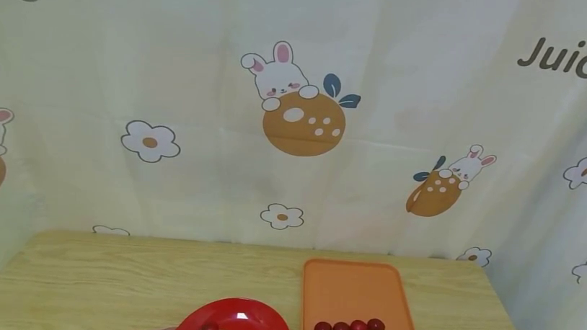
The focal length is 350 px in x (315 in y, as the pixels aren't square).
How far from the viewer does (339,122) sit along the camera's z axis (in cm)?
57.3

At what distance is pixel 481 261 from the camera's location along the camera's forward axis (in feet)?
2.815

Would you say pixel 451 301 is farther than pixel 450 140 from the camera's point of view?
Yes

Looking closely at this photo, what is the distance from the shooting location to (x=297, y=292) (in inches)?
27.73

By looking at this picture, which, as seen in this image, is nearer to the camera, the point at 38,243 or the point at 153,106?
the point at 153,106

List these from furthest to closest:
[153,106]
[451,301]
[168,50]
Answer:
[451,301] → [153,106] → [168,50]

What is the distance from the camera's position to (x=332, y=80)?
52.7cm

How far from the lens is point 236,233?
787mm

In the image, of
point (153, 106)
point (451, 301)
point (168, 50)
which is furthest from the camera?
point (451, 301)

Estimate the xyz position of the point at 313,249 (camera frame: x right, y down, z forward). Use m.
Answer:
(0.048, 0.223, 0.828)

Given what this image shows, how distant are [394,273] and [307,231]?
0.225 m

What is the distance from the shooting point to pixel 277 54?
503 mm

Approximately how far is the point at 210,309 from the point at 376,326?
11.89 inches

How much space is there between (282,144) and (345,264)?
0.366 meters

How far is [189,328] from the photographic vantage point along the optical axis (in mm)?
589

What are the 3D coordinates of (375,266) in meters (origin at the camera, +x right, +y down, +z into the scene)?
(0.189, 0.259, 0.790)

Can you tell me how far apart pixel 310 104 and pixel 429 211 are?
0.399 m

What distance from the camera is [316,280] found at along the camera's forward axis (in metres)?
0.735

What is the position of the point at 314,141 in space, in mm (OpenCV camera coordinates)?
(36, -43, 597)

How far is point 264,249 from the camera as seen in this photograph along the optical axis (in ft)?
2.666

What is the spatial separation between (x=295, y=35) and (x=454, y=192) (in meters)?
0.483

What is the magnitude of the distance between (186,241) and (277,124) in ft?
1.367
